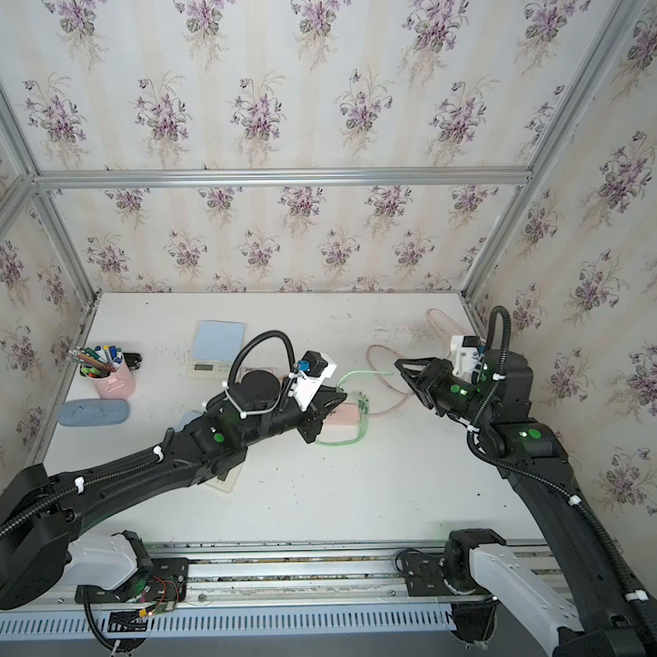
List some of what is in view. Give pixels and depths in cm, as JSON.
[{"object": "coloured pens", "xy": [98, 361], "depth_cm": 94.0}, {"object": "aluminium enclosure frame", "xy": [527, 178], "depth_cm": 96.0}]
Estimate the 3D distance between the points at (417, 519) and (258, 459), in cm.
35.0
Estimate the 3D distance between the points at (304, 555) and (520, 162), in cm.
101.2
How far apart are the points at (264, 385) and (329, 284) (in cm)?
74.3
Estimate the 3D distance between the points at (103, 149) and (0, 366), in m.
0.538
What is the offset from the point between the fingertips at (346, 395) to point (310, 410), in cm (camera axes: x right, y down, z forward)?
-7.1, 1.1, -8.1
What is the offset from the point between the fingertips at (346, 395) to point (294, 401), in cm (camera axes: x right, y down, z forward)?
-9.4, -0.1, -6.2
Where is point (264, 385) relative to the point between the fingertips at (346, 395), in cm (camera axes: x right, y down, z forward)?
-14.1, -3.6, -13.7
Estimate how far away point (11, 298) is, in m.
0.900
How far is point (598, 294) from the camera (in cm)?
82.0
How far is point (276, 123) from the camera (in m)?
0.904
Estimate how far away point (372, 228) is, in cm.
110.6
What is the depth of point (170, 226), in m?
1.088
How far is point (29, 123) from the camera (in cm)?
86.9
